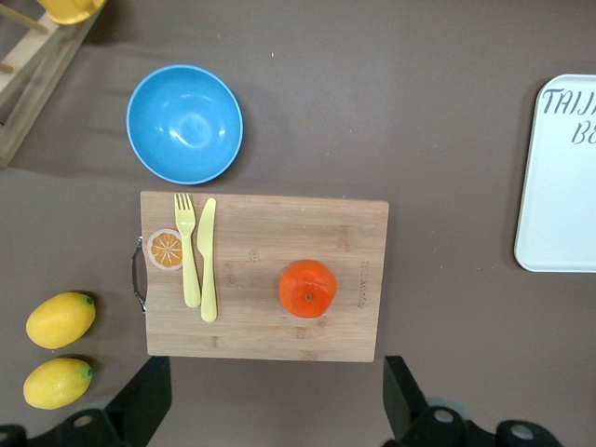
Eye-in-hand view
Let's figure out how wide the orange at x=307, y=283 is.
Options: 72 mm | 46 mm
72 mm
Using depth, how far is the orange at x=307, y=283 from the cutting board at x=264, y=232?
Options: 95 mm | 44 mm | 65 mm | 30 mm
95 mm
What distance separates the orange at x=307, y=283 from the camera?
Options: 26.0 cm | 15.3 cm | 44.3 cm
44.3 cm
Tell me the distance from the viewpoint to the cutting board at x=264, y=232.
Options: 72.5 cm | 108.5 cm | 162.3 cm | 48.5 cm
48.5 cm
